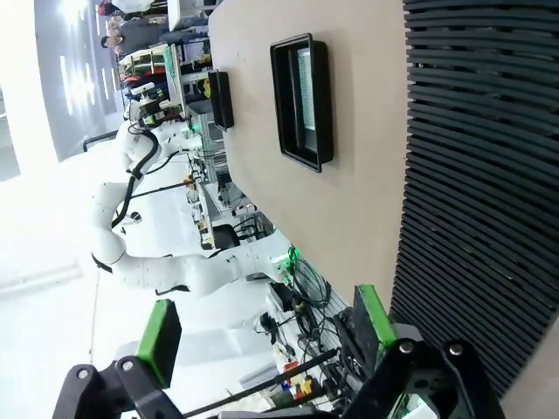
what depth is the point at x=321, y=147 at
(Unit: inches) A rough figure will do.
It's roughly 17 inches from the lens.
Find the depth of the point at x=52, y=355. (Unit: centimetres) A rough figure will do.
It's about 278 centimetres away.
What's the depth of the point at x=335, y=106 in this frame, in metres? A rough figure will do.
Close to 0.40 metres.
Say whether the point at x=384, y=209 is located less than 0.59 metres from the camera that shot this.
Yes.
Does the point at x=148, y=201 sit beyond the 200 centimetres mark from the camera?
Yes.
